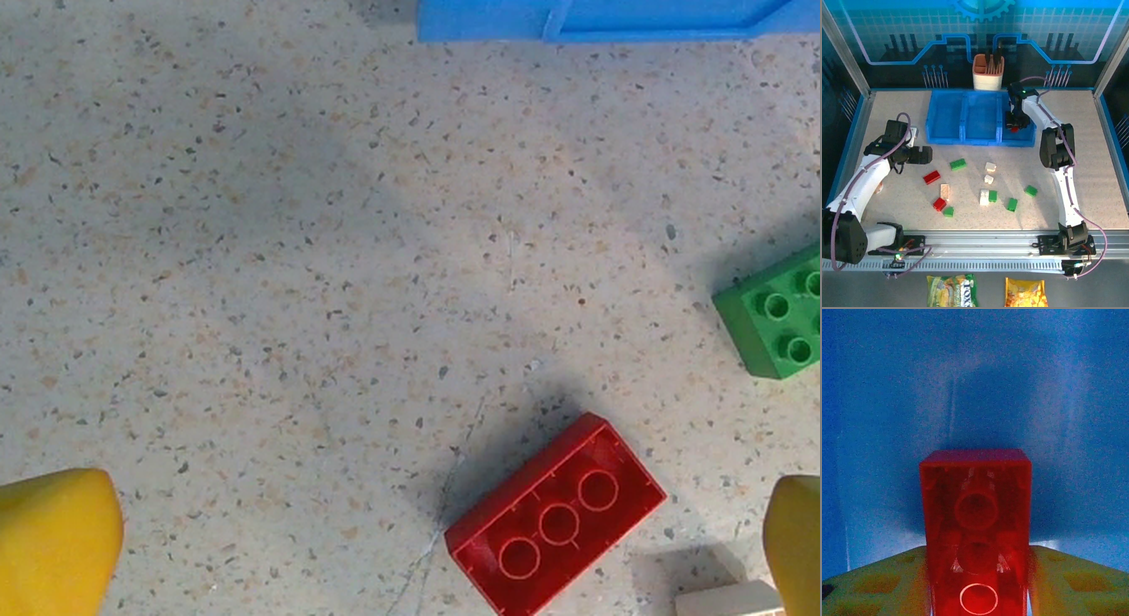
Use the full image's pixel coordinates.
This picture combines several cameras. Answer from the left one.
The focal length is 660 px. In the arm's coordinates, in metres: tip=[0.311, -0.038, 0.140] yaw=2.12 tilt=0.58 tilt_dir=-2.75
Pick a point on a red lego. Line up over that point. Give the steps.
Red lego: pixel (555, 520)
Going straight down, the gripper lands at: (403, 408)
Gap right in the picture ≈ 0.048 m
Gap up in the picture ≈ -0.034 m
Picture right, in the arm's axes = (cos(yaw), sin(yaw)) = (cos(2.12), sin(2.12)) = (-0.522, 0.853)
Picture up, in the arm's axes = (-sin(yaw), cos(yaw)) = (-0.853, -0.522)
Move = gap right × picture right + gap up × picture up = 0.048 × (-0.522, 0.853) + (-0.034) × (-0.853, -0.522) = (0.004, 0.059) m
New position = tip + move = (0.311, -0.038) + (0.004, 0.059) = (0.315, 0.021) m
Distance to move = √(0.004² + 0.059²) = 0.059 m
Lined up before moving (within 0.02 m)? 0.059 ≥ 0.02, so no
